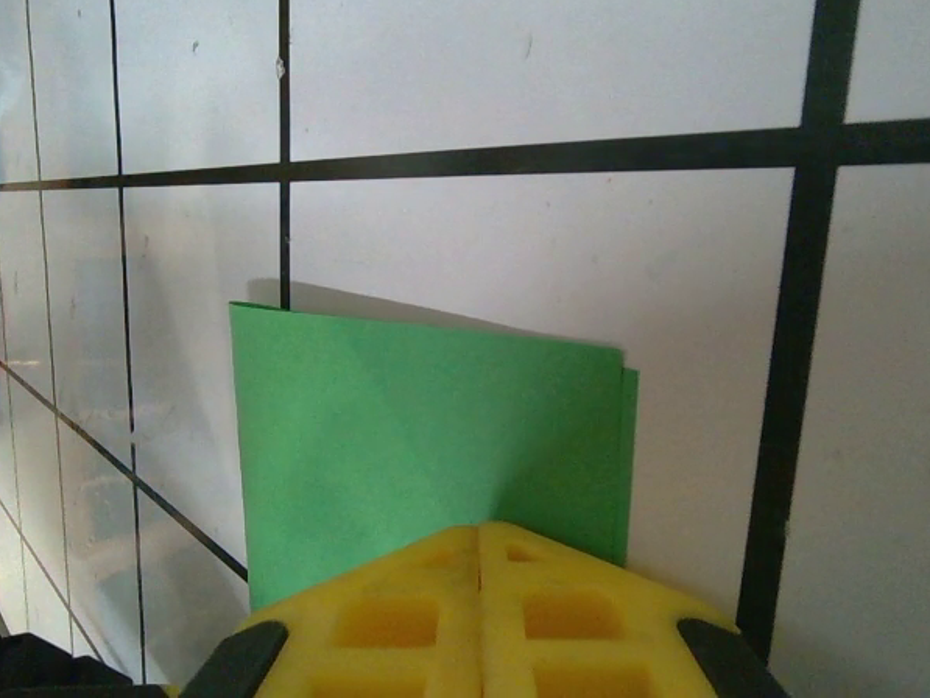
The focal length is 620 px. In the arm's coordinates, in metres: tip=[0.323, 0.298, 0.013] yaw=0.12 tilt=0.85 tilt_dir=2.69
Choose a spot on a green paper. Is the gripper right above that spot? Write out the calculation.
Green paper: at (388, 432)
Where the gripper would land: (494, 550)
Offset right in the picture ≈ -0.022 m
Offset up in the picture ≈ 0.016 m
Picture right, in the arm's axes = (cos(yaw), sin(yaw)) = (cos(0.12), sin(0.12)) = (0.993, 0.120)
Picture up, in the arm's axes = (-sin(yaw), cos(yaw)) = (-0.120, 0.993)
Move = offset right · picture right + offset up · picture up = -0.022 · (0.993, 0.120) + 0.016 · (-0.120, 0.993) = (-0.024, 0.013) m
Goal = tip + move = (0.323, 0.298) + (-0.024, 0.013) = (0.299, 0.311) m
Distance to move = √((-0.024)² + 0.013²) = 0.027 m
Lined up (within 0.02 m)? 0.027 ≥ 0.02, so no
